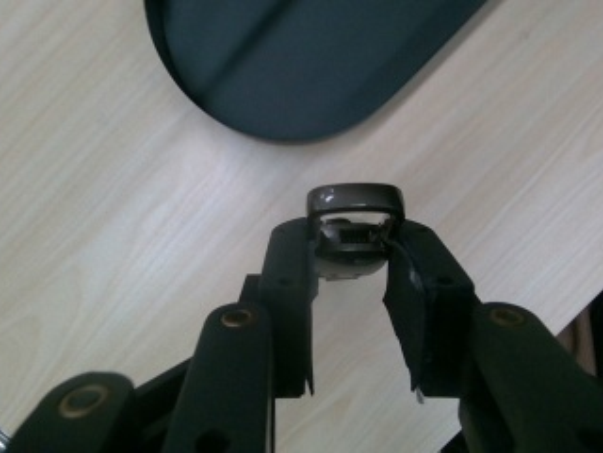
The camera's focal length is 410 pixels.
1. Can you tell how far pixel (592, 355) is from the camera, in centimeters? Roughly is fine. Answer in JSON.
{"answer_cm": 32}
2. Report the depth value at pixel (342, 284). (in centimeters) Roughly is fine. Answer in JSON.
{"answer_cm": 26}
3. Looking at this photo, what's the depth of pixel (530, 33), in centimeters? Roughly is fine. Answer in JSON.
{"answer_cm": 24}
